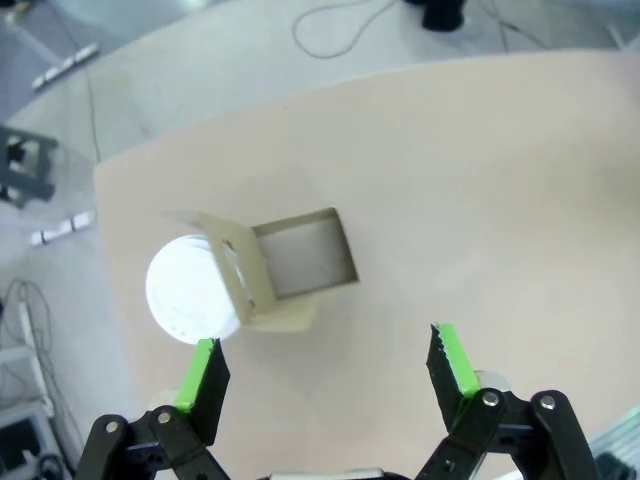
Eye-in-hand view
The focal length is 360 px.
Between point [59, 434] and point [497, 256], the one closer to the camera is point [497, 256].
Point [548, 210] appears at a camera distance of 0.43 meters.
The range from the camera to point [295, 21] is 1.42 meters.
